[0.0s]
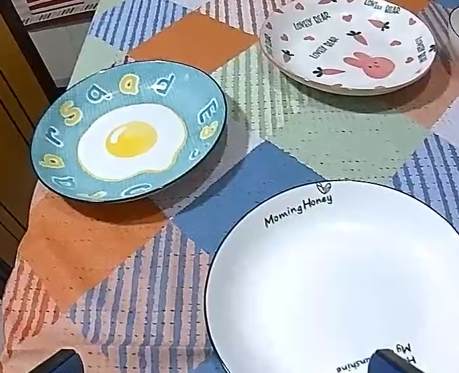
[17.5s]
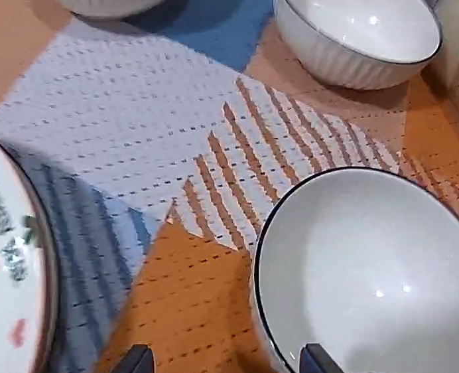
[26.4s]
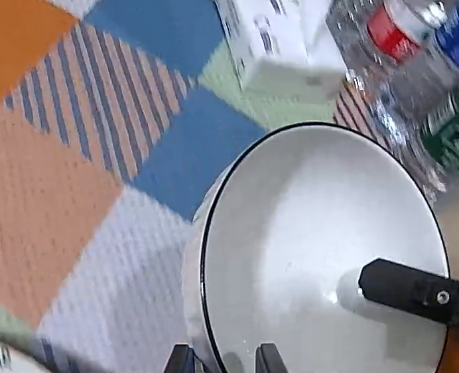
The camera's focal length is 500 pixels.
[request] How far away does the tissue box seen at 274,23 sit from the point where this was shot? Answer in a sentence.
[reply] The z-distance from the camera to the tissue box seen at 274,23 is 42.2 cm.
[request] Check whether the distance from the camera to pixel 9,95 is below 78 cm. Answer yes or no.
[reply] yes
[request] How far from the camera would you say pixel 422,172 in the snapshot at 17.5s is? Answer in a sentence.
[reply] The distance between the lens and pixel 422,172 in the snapshot at 17.5s is 32.0 cm.
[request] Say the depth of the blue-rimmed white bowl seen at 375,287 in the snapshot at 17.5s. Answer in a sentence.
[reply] Relative to the camera, the blue-rimmed white bowl seen at 375,287 in the snapshot at 17.5s sits at a depth of 24.0 cm.
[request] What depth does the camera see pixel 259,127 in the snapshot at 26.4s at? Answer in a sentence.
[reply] The range from the camera to pixel 259,127 in the snapshot at 26.4s is 42.7 cm.
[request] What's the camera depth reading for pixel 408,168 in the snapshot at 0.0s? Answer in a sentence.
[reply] The distance from the camera to pixel 408,168 in the snapshot at 0.0s is 44.2 cm.
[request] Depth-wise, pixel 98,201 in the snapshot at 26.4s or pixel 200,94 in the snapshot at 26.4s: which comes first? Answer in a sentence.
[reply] From the camera's viewpoint, the closer of pixel 98,201 in the snapshot at 26.4s and pixel 200,94 in the snapshot at 26.4s is pixel 98,201 in the snapshot at 26.4s.
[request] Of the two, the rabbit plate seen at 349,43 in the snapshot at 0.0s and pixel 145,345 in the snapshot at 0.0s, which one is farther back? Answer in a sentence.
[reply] For the rabbit plate seen at 349,43 in the snapshot at 0.0s versus pixel 145,345 in the snapshot at 0.0s, the deeper object is the rabbit plate seen at 349,43 in the snapshot at 0.0s.
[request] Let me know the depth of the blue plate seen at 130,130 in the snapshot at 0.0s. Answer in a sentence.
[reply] The distance between the lens and the blue plate seen at 130,130 in the snapshot at 0.0s is 50.4 cm.
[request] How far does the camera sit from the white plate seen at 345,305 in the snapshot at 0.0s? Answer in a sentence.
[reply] The estimated depth of the white plate seen at 345,305 in the snapshot at 0.0s from the camera is 35.3 cm.
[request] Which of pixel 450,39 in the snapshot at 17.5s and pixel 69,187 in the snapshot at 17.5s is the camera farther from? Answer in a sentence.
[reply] Of pixel 450,39 in the snapshot at 17.5s and pixel 69,187 in the snapshot at 17.5s, the one sitting further away is pixel 450,39 in the snapshot at 17.5s.
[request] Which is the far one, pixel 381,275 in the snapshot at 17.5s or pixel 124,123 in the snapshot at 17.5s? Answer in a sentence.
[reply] Between pixel 381,275 in the snapshot at 17.5s and pixel 124,123 in the snapshot at 17.5s, the greater distance from the camera belongs to pixel 124,123 in the snapshot at 17.5s.
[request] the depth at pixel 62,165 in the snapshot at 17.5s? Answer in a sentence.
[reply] The range from the camera to pixel 62,165 in the snapshot at 17.5s is 26.4 cm.
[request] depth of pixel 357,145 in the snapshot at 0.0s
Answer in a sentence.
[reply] Pixel 357,145 in the snapshot at 0.0s has a depth from the camera of 46.7 cm.
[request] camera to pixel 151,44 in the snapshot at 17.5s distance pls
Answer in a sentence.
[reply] The camera is separated from pixel 151,44 in the snapshot at 17.5s by 32.7 cm.
